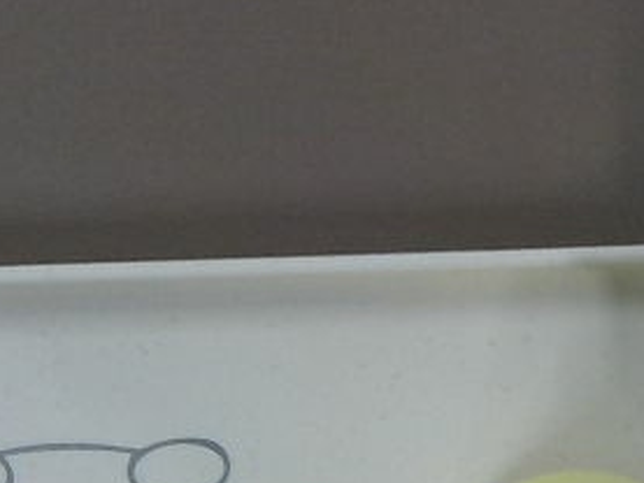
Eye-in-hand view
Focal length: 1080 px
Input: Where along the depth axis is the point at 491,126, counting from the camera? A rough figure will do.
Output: approx. 8 inches
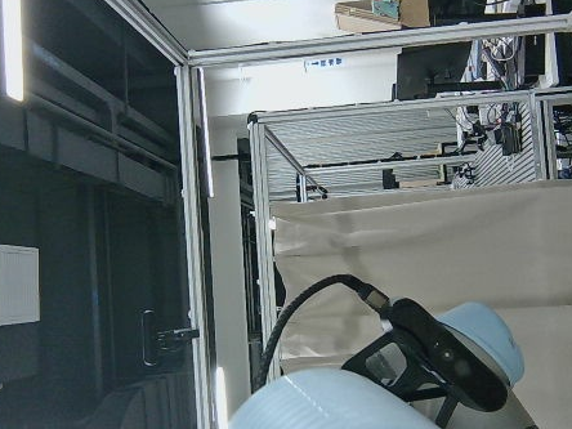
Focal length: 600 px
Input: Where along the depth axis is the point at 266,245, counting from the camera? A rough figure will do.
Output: approx. 79 inches
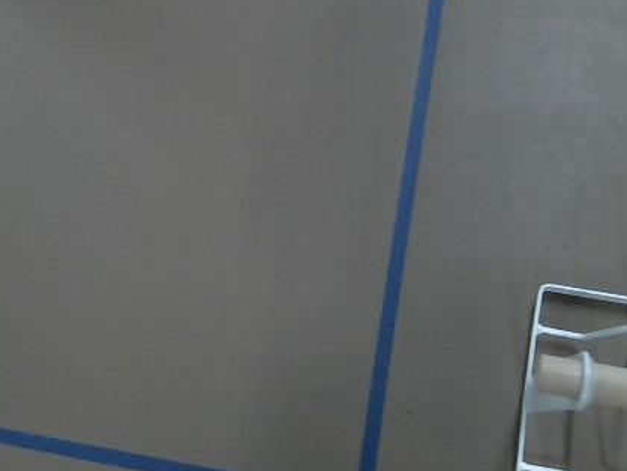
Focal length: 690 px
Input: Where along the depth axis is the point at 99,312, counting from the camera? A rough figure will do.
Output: approx. 19 inches
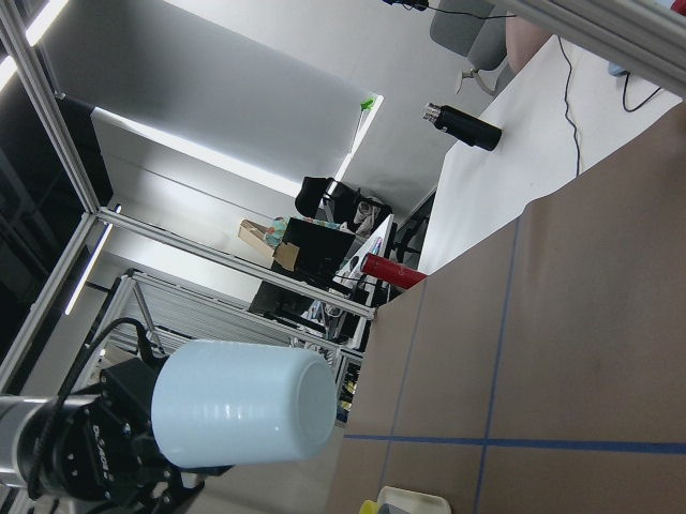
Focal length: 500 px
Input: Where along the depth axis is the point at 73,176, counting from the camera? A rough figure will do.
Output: approx. 48 inches
